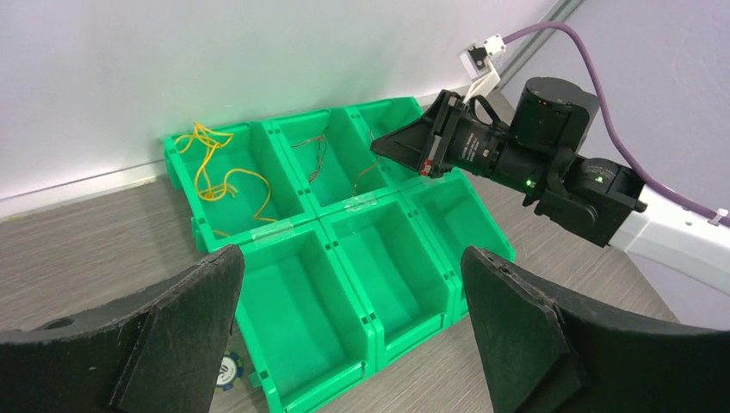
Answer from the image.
- Hand placement for shoving the purple hose at pixel 685,202 toward the gripper: right or left side of it, from the camera's view?
- Right
- Are both of these false from the camera's view: 'the purple hose at pixel 685,202 is left of the gripper' and 'the gripper is right of the purple hose at pixel 685,202'?
- Yes
